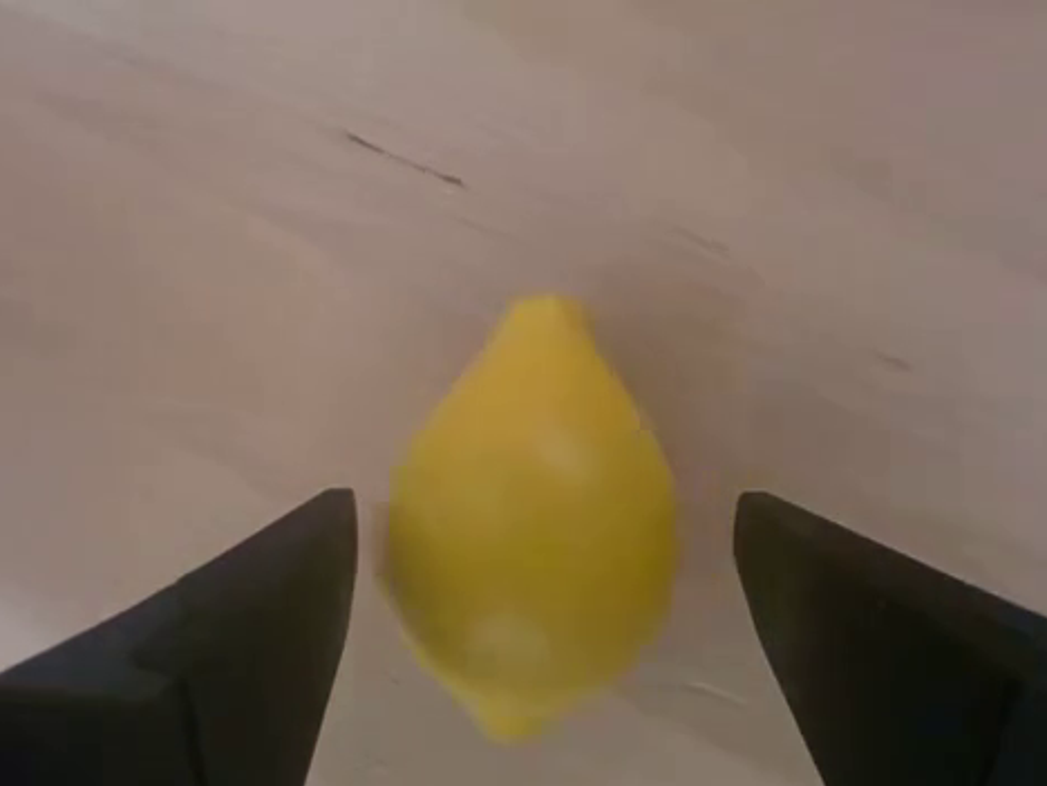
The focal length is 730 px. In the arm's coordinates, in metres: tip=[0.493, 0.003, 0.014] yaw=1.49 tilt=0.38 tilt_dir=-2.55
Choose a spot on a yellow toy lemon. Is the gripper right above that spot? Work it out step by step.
Yellow toy lemon: pixel (529, 572)
Where the gripper would land: (565, 520)
Gap right in the image ≈ -0.002 m
Gap up in the image ≈ -0.002 m
Image right, in the arm's axes = (cos(yaw), sin(yaw)) = (cos(1.49), sin(1.49)) = (0.081, 0.997)
Image up, in the arm's axes = (-sin(yaw), cos(yaw)) = (-0.997, 0.081)
Move = gap right × image right + gap up × image up = -0.002 × (0.081, 0.997) + (-0.002) × (-0.997, 0.081) = (0.002, -0.002) m
Target = tip + move = (0.493, 0.003) + (0.002, -0.002) = (0.495, 0.001) m
Distance to move = √(0.002² + (-0.002)²) = 0.003 m
Lined up (within 0.02 m)? 0.003 < 0.02, so yes
